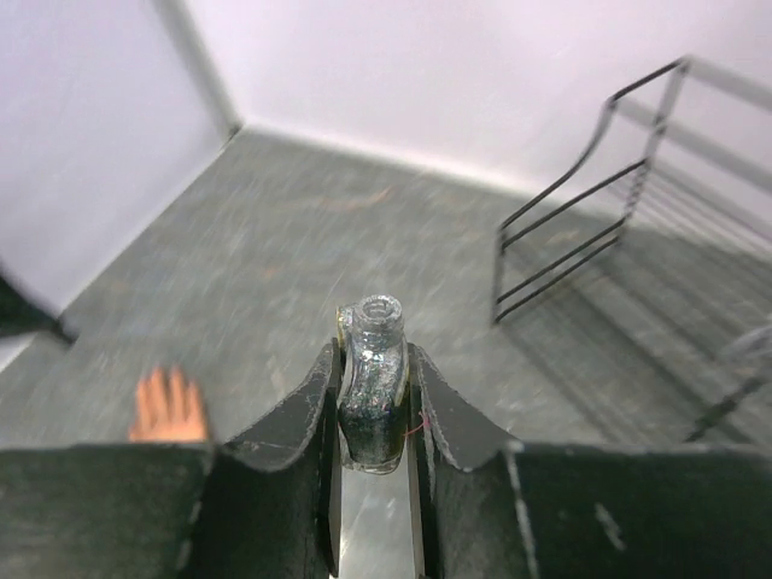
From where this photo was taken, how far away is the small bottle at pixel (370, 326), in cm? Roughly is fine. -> Around 12 cm.
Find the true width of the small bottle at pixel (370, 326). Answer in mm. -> Around 16 mm.
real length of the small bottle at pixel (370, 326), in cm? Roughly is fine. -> Around 4 cm.
